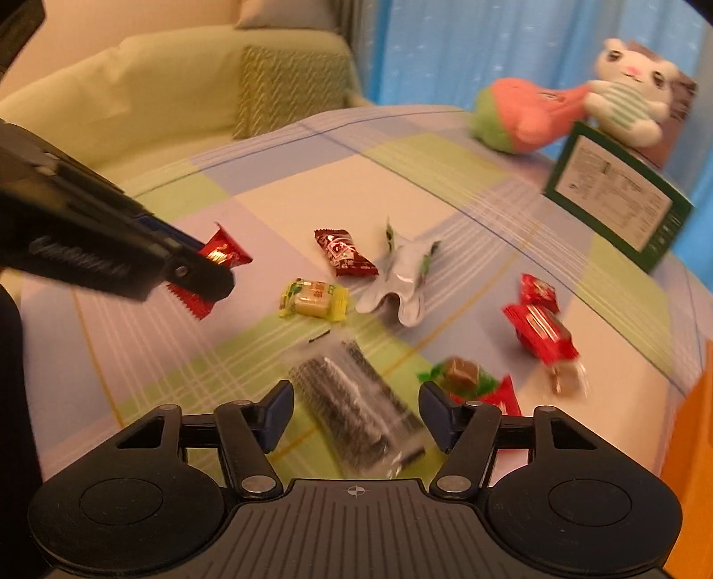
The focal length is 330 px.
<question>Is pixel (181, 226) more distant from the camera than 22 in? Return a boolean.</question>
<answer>False</answer>
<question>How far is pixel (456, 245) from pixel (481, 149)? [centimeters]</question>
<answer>29.0 cm</answer>
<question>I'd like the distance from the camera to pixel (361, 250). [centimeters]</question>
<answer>25.7 cm</answer>
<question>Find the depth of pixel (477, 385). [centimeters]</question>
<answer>16.5 cm</answer>
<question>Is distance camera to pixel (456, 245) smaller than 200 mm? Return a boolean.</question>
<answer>False</answer>
